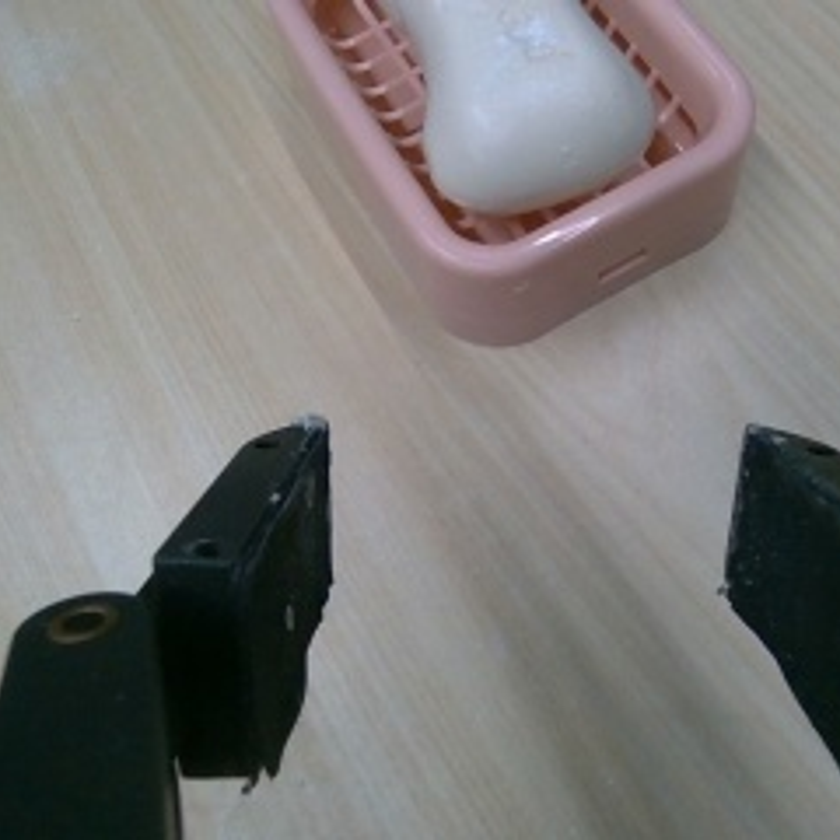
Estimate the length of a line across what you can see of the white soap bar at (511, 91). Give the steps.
Actual size ≈ 4.3 cm
Edge pixels: (430, 113), (626, 61)
Apparent size = √((626 - 430)² + (113 - 61)²) = 203 px
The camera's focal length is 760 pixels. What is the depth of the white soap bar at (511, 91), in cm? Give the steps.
Distance = focal length × actual size / apparent size = 760 × 4.3 / 203 = 16.1 cm
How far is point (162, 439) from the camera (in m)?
0.190
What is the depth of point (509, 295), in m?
0.167
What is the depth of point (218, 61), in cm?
22.9
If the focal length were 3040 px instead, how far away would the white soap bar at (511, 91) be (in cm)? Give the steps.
Distance = focal length × actual size / apparent size = 3040 × 4.3 / 203 = 64.4 cm
